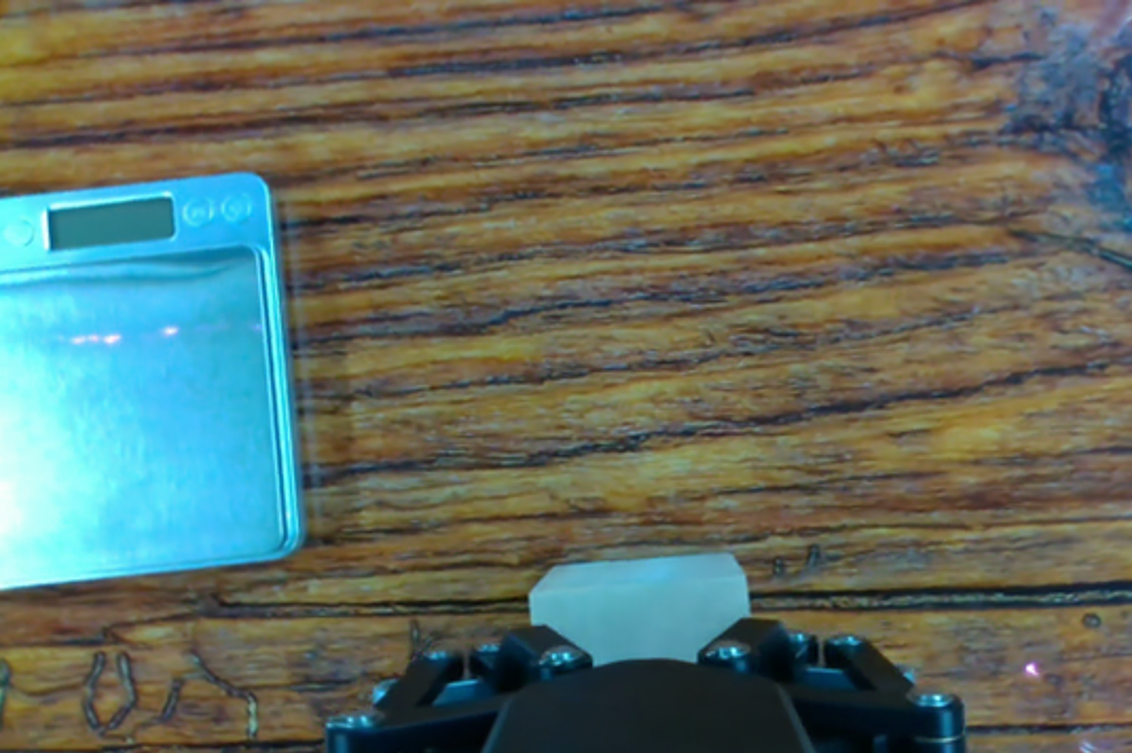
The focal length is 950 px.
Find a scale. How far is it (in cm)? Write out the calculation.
Location: (132, 479)
Edge pixels: (101, 190), (139, 573)
Apparent size = √((139 − 101)² + (573 − 190)²) = 385 px
Physical size ≈ 12.5 cm
Depth = focal length × physical size / apparent size = 950 × 12.5 / 385 = 30.8 cm
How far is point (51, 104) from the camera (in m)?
0.33
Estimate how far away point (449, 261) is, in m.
0.32
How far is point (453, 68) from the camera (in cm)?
32.6
